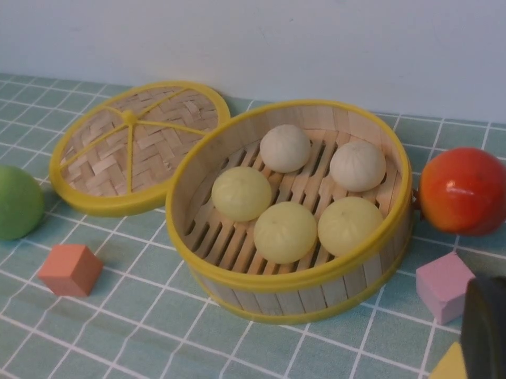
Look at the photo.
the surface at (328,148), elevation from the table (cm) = 2.9
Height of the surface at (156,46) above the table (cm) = 7.5
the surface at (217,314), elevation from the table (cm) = 0.0
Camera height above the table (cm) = 36.7
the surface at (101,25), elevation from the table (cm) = 10.2
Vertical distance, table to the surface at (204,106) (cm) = 3.7
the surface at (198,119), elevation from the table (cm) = 3.8
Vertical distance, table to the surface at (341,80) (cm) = 4.1
